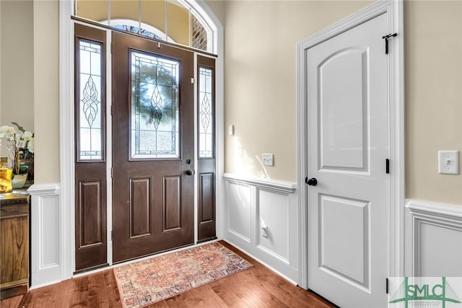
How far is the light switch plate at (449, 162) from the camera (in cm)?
118.1
